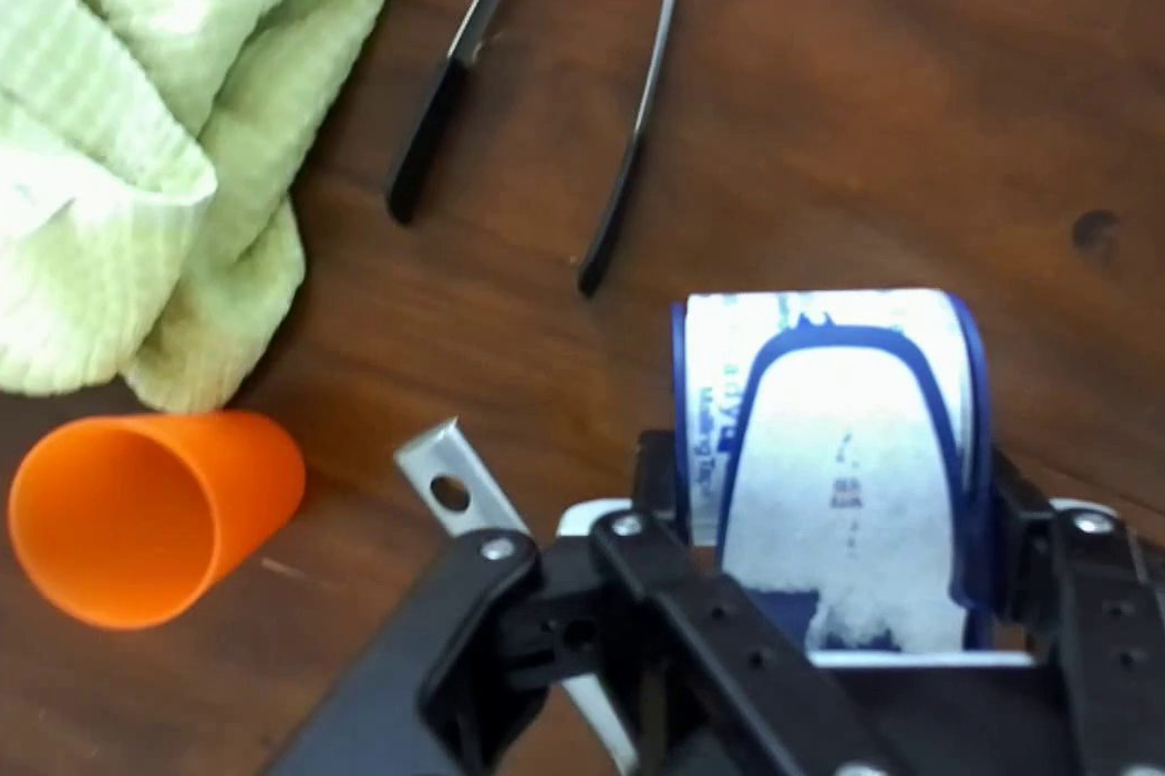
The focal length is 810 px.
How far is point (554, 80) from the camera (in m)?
0.336
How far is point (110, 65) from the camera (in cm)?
29.6
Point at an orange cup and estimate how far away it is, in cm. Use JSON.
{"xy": [150, 495], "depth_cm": 33.8}
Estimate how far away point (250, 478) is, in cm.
31.1
